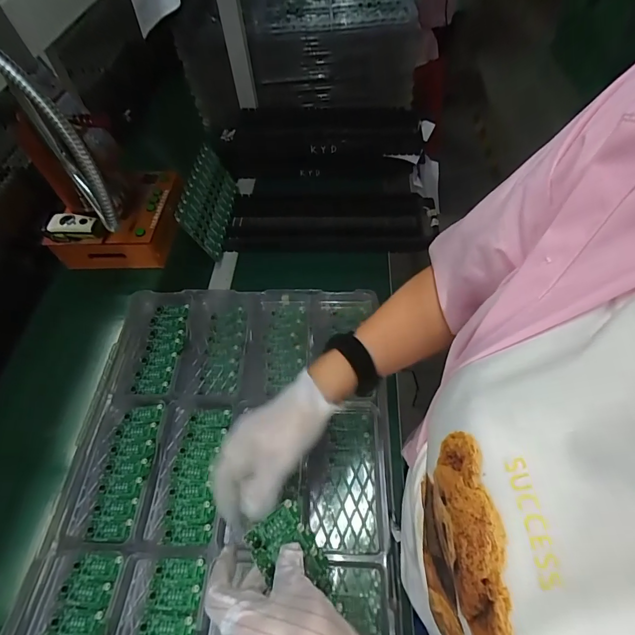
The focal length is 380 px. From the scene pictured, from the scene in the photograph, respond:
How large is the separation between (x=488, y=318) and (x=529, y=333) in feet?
0.15

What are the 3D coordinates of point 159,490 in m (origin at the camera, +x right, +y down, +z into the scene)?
(-0.195, 0.214, 0.474)

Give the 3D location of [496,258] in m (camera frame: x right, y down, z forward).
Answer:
(0.123, -0.040, 0.264)

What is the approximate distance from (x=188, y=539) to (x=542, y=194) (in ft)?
1.59

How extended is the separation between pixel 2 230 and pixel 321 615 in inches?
34.09

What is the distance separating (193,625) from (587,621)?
1.296ft

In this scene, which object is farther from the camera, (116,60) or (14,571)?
(116,60)

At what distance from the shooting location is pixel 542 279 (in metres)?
0.21

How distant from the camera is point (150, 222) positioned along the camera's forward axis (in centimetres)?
74.8

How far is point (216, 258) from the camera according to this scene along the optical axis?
721 mm

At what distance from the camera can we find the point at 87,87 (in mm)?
1121

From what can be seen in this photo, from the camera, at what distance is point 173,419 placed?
523 mm

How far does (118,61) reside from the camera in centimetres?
102.3

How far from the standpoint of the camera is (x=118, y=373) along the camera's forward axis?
1.886 ft

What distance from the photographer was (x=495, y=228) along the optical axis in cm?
26.2

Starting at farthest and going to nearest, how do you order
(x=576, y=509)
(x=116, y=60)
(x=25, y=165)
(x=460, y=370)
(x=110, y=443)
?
(x=116, y=60), (x=25, y=165), (x=110, y=443), (x=460, y=370), (x=576, y=509)

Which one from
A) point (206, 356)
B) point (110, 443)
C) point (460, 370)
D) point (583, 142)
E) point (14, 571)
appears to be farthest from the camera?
point (14, 571)

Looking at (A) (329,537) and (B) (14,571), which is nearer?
(A) (329,537)

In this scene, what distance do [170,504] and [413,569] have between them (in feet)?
0.94

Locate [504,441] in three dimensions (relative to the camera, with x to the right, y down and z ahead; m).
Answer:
(0.094, 0.063, 0.193)

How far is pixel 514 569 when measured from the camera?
170mm

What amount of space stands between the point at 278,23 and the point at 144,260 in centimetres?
68.3

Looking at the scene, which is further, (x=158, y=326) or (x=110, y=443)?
(x=158, y=326)
